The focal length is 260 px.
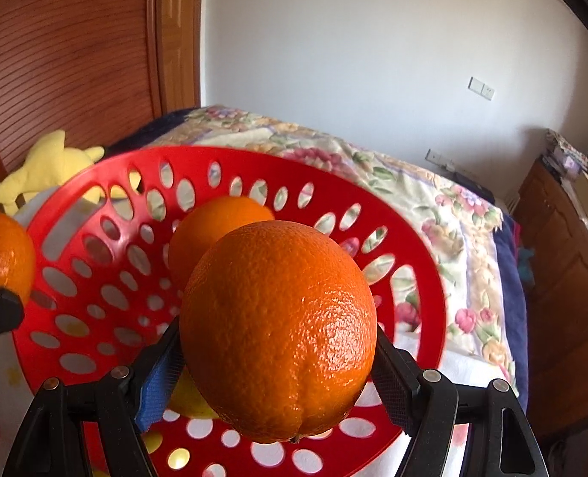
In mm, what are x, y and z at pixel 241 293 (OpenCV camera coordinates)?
(-15, 15, 71)

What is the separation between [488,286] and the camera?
0.61 metres

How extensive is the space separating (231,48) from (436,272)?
6.613ft

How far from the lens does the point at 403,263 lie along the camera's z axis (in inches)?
5.76

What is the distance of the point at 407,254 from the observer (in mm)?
146

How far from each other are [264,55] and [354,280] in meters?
1.91

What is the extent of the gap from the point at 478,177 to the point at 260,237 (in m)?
1.96

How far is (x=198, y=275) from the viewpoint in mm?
82

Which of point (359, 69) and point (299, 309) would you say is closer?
point (299, 309)

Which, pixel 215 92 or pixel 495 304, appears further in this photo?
pixel 215 92

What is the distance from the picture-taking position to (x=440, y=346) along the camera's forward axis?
0.09 metres

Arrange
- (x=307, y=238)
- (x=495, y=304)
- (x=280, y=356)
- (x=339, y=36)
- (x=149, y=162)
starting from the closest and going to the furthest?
1. (x=280, y=356)
2. (x=307, y=238)
3. (x=149, y=162)
4. (x=495, y=304)
5. (x=339, y=36)

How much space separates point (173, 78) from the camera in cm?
145.9

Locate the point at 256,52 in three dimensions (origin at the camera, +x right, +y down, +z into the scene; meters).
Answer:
(-0.233, -1.296, 1.479)

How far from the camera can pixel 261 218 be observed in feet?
0.56

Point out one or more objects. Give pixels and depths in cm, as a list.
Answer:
- red perforated basket (411, 239): 14.6 cm

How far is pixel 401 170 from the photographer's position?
905 millimetres

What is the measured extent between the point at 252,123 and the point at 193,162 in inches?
34.97
